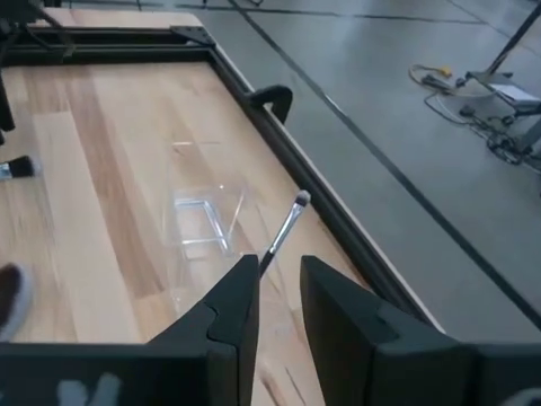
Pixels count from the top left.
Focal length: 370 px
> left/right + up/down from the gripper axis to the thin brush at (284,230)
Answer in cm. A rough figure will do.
2 centimetres right, 6 centimetres down.
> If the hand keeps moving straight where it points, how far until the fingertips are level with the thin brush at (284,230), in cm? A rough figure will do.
Approx. 15 centimetres.
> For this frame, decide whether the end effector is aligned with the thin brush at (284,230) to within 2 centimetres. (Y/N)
N.
